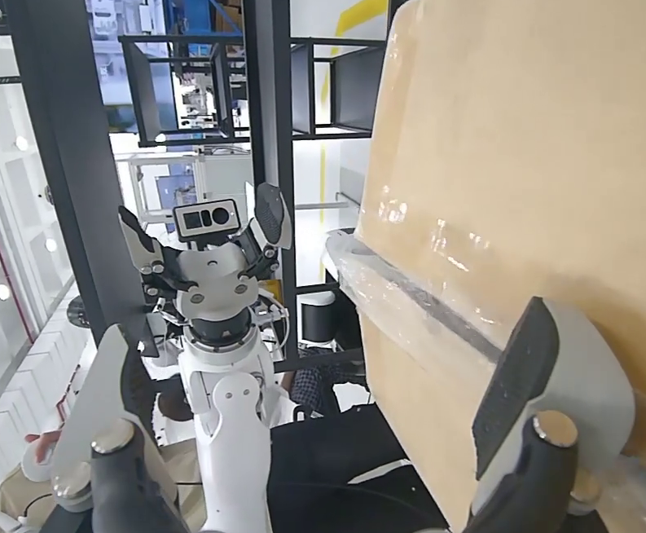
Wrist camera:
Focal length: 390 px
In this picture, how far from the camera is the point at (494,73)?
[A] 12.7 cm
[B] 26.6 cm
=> A
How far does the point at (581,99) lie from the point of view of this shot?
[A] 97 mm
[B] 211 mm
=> A
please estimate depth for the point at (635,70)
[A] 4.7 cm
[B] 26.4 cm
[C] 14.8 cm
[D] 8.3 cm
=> D
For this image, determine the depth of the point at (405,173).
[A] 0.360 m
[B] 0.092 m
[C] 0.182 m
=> C
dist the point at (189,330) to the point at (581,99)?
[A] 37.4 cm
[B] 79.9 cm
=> A
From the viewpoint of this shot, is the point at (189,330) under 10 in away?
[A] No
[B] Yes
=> A
